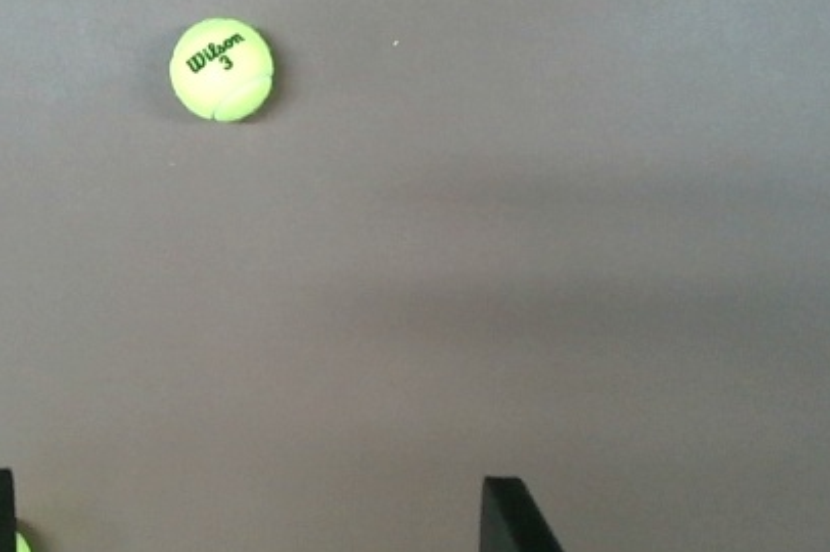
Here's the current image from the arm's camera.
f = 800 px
I'm about to grab the ball at 221,64. How wide is it (mm)? Use a full sentence.
For the ball at 221,64, the width is 67 millimetres.

